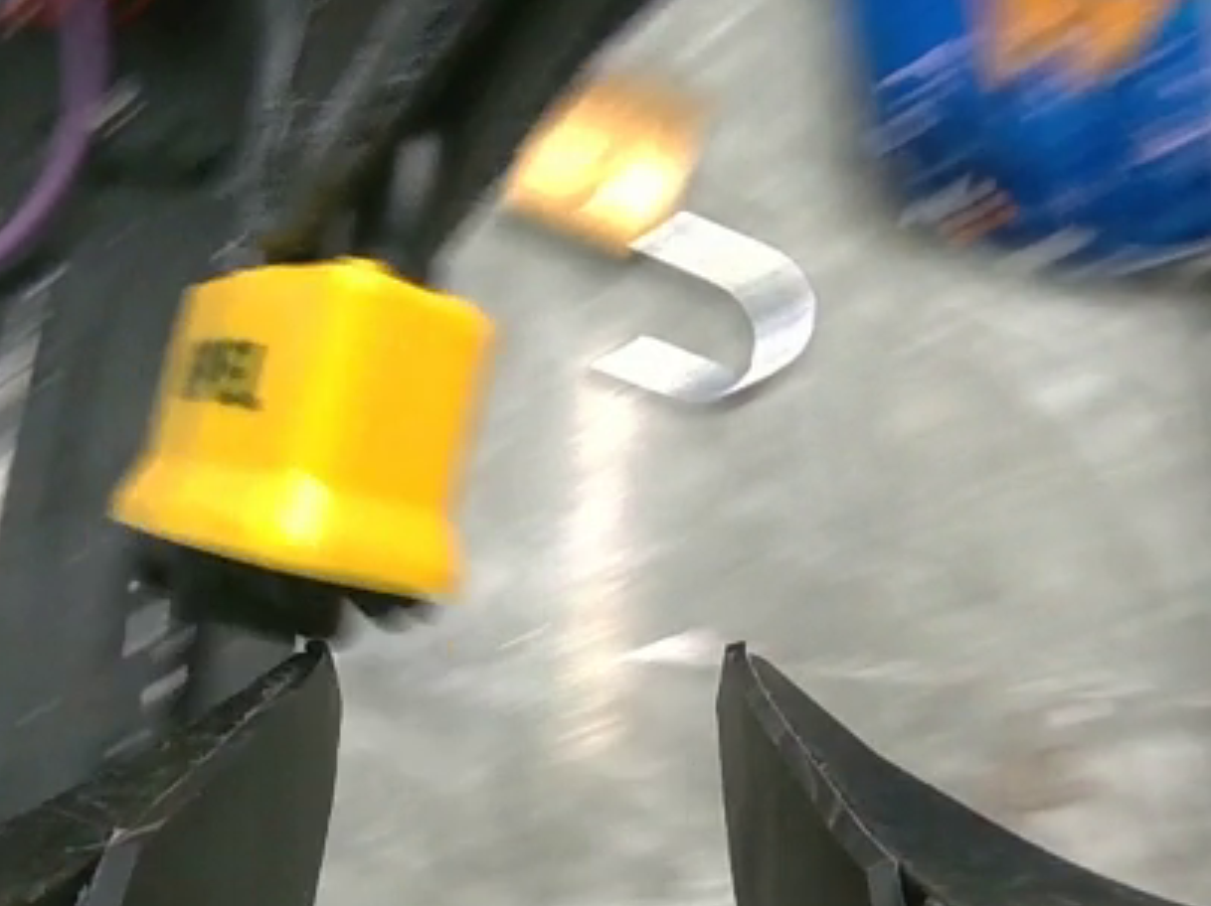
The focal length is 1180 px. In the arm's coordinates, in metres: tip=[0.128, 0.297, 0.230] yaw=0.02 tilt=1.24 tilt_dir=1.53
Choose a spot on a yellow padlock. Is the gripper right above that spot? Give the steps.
Yellow padlock: pixel (308, 454)
Spot straight below the gripper: (421, 853)
Offset right in the image: about -0.027 m
Offset up in the image: about 0.016 m
Image right, in the arm's axes = (cos(yaw), sin(yaw)) = (cos(0.02), sin(0.02)) = (1.000, 0.020)
Image up, in the arm's axes = (-sin(yaw), cos(yaw)) = (-0.020, 1.000)
Move = offset right * image right + offset up * image up = -0.027 * (1.000, 0.020) + 0.016 * (-0.020, 1.000) = (-0.027, 0.015) m
Goal = tip + move = (0.128, 0.297) + (-0.027, 0.015) = (0.101, 0.312) m
Distance to move = sqrt((-0.027)^2 + 0.015^2) = 0.031 m
Lined up (within 0.02 m)? 0.031 >= 0.02, so no
